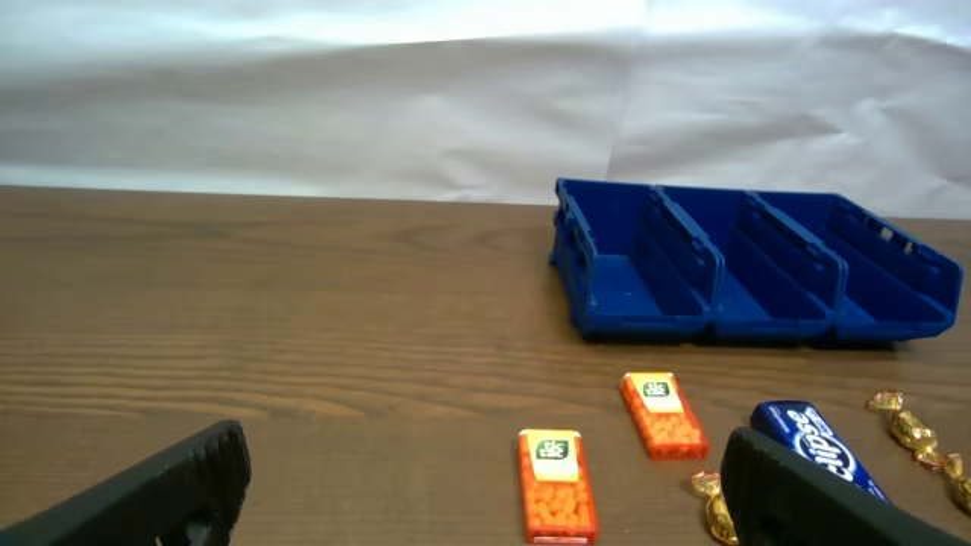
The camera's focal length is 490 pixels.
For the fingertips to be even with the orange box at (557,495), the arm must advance 11 centimeters.
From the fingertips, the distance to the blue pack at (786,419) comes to 29 centimeters.
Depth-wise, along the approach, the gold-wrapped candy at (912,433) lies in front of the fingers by 19 centimeters.
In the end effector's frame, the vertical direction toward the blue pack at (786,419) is down.
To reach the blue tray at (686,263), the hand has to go right.
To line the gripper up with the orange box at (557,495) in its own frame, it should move 4 centimeters to the right and 15 centimeters down.
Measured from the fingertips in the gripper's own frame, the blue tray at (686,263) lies 15 centimeters to the right, 10 centimeters down and 30 centimeters forward.
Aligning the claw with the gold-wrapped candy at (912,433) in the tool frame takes 28 centimeters to the right and 16 centimeters down.
